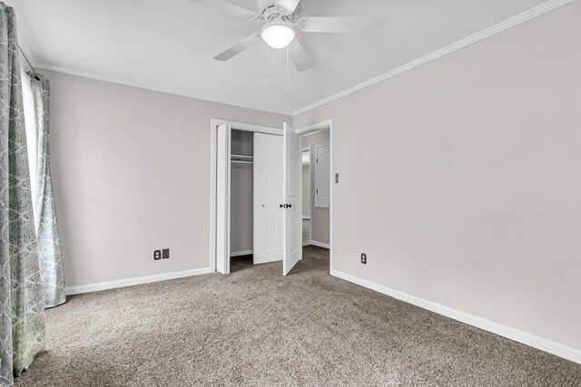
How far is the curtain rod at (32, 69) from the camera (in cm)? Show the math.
Edges: (18, 47), (40, 80)
Actual size ≈ 37.9 cm
Apparent size = √((40 - 18)² + (80 - 47)²) = 40 px
Focal length ≈ 290 px
Depth = focal length · actual size / apparent size = 290 · 37.9 / 40 = 274.8 cm
